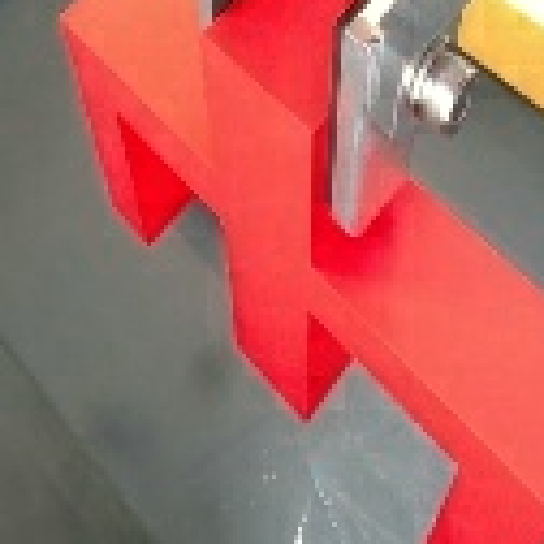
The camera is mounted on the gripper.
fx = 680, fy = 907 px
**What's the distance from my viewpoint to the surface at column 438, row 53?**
Around 11.3 centimetres.

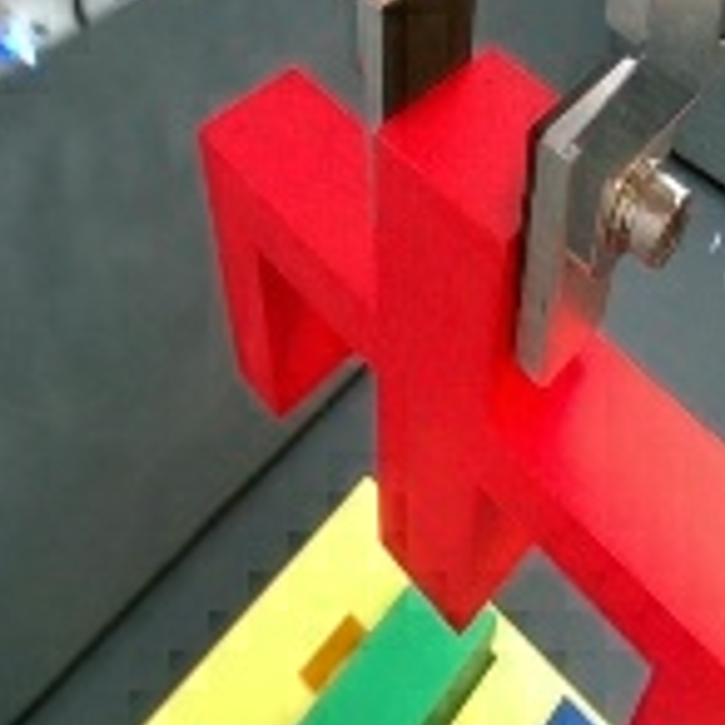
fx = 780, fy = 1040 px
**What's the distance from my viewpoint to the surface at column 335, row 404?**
Around 49.9 centimetres.

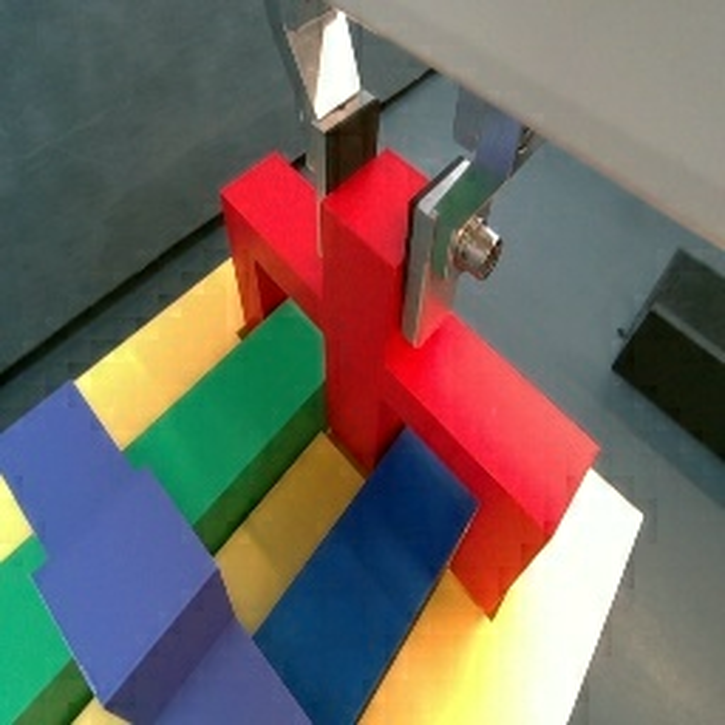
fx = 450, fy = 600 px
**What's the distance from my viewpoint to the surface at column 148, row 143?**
Around 30.6 centimetres.

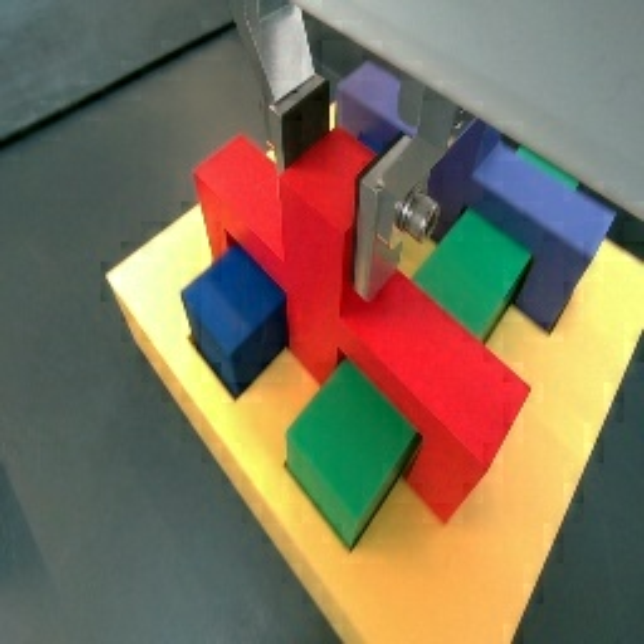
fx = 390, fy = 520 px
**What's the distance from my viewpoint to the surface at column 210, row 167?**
Around 18.4 centimetres.

